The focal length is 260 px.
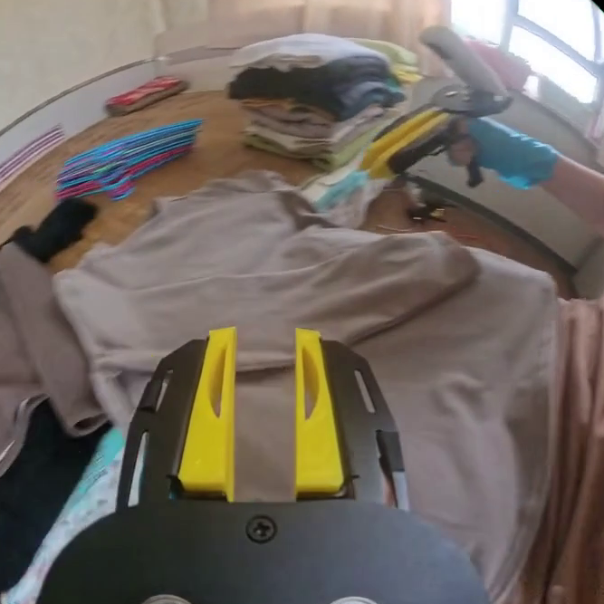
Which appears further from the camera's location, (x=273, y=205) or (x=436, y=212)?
(x=436, y=212)

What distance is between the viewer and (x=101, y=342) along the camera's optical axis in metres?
0.246

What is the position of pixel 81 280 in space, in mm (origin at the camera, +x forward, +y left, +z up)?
(279, 313, 40)

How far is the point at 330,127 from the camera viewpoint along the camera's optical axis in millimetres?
527

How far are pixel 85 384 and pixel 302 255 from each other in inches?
13.18

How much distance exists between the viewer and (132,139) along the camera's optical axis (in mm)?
479

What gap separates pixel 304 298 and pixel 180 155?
659 millimetres

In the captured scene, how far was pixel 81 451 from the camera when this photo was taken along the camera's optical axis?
0.193 meters

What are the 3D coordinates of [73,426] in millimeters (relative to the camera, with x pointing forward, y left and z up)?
(179, 241, -129)

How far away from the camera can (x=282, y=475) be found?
0.180 m

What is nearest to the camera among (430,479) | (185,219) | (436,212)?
(430,479)

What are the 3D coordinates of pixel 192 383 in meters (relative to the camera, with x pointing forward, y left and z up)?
(0.081, 0.038, -0.028)

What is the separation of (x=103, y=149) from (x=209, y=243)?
0.402 meters

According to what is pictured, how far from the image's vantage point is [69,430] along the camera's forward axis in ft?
0.571

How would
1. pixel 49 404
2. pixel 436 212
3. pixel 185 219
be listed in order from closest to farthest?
pixel 49 404 < pixel 185 219 < pixel 436 212

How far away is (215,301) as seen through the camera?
0.319 meters

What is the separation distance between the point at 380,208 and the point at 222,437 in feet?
4.971

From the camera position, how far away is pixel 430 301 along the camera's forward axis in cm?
26.9

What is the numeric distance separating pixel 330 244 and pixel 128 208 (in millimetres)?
463

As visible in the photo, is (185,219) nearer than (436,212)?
Yes

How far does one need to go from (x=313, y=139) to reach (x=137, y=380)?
62.8 centimetres

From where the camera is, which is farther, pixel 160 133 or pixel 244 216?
pixel 160 133

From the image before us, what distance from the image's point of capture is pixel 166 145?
0.568 m
